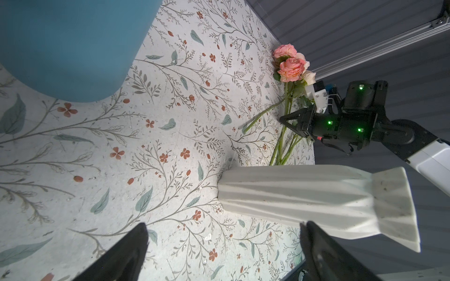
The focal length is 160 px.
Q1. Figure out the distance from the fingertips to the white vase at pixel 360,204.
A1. The gap is 146 millimeters.

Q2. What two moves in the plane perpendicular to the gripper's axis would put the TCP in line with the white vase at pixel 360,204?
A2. The gripper should go 134 millimeters to the right and 34 millimeters down.

